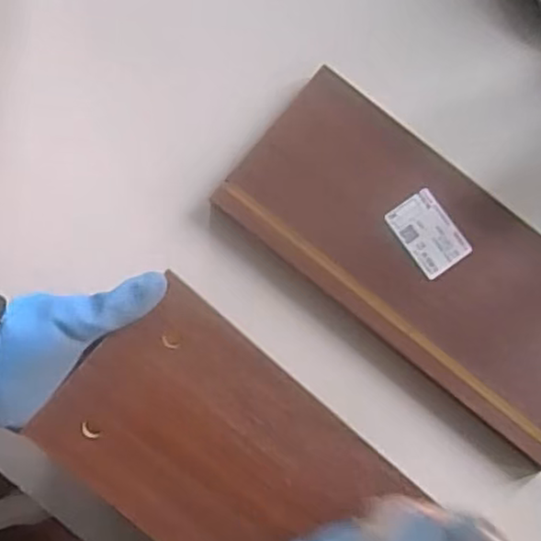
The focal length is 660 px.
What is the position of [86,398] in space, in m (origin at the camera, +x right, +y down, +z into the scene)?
(-0.117, 0.082, 0.426)

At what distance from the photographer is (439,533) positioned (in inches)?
17.16

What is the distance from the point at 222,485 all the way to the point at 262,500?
0.092ft

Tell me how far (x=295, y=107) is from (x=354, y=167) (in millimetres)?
67

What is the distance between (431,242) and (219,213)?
16.3 centimetres

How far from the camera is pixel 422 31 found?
547mm

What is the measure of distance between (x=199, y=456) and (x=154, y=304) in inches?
4.11

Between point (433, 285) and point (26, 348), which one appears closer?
point (26, 348)

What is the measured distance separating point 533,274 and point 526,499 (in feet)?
1.157

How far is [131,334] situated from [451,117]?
0.307 metres

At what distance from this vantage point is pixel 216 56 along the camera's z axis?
0.551 m

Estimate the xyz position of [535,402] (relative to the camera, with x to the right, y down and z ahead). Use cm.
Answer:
(19.4, 9.7, 47.4)

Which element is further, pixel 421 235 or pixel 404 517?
pixel 421 235

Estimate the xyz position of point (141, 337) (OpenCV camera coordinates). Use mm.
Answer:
(-83, 44, 432)

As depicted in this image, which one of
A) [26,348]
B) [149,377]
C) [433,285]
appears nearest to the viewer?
[26,348]

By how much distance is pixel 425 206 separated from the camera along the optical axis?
503mm

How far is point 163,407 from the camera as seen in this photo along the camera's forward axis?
0.434m

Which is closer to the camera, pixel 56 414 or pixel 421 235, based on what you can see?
pixel 56 414

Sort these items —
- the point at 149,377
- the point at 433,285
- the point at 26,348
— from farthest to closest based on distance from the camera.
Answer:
the point at 433,285 > the point at 149,377 > the point at 26,348

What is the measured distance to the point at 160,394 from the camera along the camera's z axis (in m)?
0.434

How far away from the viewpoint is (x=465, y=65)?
54.3 cm

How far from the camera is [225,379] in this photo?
0.439 m

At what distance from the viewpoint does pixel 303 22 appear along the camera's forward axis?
548 millimetres
